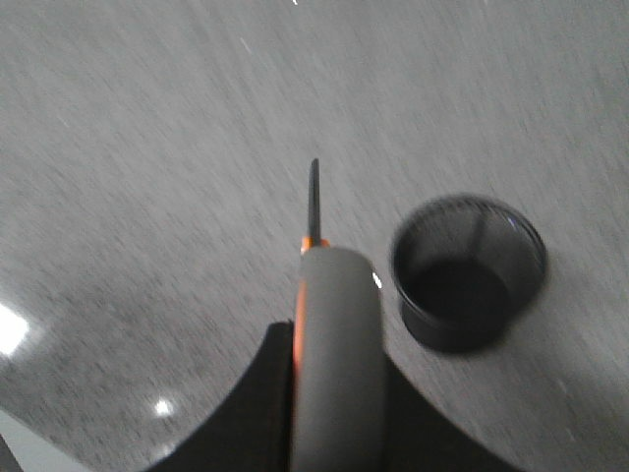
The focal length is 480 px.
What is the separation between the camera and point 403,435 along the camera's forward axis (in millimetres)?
68

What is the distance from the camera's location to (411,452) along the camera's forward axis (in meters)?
0.06

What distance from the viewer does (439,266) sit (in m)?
0.38

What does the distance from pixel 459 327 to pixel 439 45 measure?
0.33 m

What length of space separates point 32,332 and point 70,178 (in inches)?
6.43

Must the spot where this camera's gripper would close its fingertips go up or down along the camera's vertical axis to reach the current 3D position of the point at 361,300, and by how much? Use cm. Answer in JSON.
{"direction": "up", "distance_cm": 2.0}

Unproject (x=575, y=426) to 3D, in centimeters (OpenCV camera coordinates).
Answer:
(17.1, 13.3, 32.2)

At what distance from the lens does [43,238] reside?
47.6 centimetres

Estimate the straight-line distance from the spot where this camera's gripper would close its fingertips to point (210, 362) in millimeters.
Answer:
295

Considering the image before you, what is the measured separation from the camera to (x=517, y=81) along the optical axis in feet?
1.52

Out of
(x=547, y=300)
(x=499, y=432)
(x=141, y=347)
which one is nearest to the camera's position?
(x=499, y=432)

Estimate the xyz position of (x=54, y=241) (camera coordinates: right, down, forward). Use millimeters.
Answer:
(-257, 15, 473)

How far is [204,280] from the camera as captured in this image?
0.42 meters

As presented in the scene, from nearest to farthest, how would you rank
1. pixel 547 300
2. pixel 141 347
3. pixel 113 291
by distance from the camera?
pixel 547 300 → pixel 141 347 → pixel 113 291

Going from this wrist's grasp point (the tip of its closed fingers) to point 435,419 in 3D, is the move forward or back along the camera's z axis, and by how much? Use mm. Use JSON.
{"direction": "back", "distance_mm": 44}

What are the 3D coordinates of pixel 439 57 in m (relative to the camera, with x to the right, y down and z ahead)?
(0.124, -0.172, 0.496)

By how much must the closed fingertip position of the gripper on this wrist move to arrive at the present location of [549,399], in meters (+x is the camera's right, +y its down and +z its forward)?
(0.158, 0.087, 0.215)

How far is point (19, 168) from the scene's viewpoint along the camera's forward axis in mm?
526

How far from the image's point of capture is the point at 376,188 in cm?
43.5

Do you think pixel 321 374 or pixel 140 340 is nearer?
pixel 321 374

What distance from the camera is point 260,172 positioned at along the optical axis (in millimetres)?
468

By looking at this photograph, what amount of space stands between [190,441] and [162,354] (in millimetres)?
356

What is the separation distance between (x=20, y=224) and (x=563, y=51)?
56.5 cm

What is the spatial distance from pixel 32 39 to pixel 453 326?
65.1 cm

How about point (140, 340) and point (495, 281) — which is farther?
point (140, 340)

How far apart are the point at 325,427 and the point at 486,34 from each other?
517mm

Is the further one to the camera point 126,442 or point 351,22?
point 351,22
